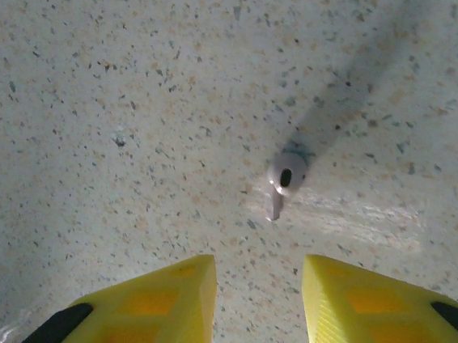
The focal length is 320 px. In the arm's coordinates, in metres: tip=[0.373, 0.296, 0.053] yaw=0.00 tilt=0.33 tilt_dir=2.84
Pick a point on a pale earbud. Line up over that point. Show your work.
Pale earbud: at (282, 177)
Where the gripper would land: (289, 201)
Error right in the image ≈ -0.001 m
Error up in the image ≈ 0.014 m
Image right, in the arm's axes = (cos(yaw), sin(yaw)) = (cos(0.00), sin(0.00)) = (1.000, 0.000)
Image up, in the arm's axes = (-sin(yaw), cos(yaw)) = (0.000, 1.000)
Move = error right × image right + error up × image up = -0.001 × (1.000, 0.000) + 0.014 × (0.000, 1.000) = (-0.001, 0.014) m
New position = tip + move = (0.373, 0.296) + (-0.001, 0.014) = (0.372, 0.310) m
Length of the move = √((-0.001)² + 0.014²) = 0.014 m
Already lined up (within 0.02 m)? 0.014 < 0.02, so yes
